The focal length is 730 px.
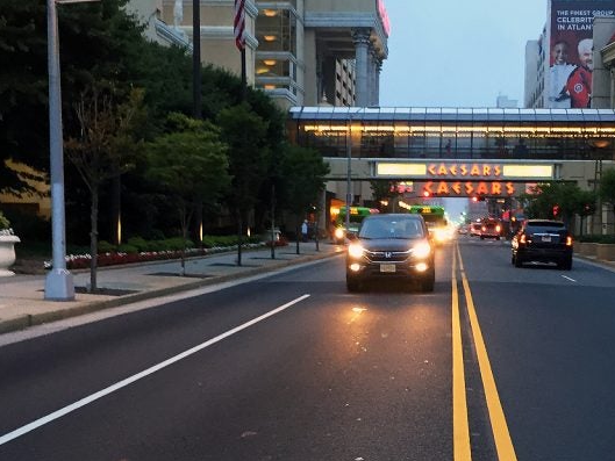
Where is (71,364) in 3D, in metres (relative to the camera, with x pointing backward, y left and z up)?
(-8.65, 2.73, -1.55)

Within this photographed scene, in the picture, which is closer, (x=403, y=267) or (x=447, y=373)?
(x=447, y=373)

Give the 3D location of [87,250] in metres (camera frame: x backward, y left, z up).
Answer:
(-24.79, 7.28, -0.66)

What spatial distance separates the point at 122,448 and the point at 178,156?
15990 mm

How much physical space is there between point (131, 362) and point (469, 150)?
195 ft

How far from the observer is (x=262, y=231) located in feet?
169

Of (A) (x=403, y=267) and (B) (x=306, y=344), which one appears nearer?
(B) (x=306, y=344)

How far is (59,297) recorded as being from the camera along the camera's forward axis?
1400 centimetres

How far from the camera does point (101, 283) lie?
1779 cm

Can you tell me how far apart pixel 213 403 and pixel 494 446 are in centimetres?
262

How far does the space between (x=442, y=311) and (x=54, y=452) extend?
8728mm

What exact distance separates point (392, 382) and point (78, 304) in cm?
791

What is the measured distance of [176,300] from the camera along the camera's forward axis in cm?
1585

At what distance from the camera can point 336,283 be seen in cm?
1927

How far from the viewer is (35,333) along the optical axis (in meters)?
11.0

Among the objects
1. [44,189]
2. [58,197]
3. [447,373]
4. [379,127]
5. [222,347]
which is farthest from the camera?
[379,127]

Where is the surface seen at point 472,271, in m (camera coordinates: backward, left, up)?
(-24.52, -5.59, -1.38)

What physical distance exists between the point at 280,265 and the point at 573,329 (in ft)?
56.5

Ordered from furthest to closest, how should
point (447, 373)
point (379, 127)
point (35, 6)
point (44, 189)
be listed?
point (379, 127), point (44, 189), point (35, 6), point (447, 373)

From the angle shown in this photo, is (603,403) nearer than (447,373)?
Yes

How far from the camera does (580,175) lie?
205ft

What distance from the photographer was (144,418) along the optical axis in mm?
6200

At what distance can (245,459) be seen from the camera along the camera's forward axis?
509cm
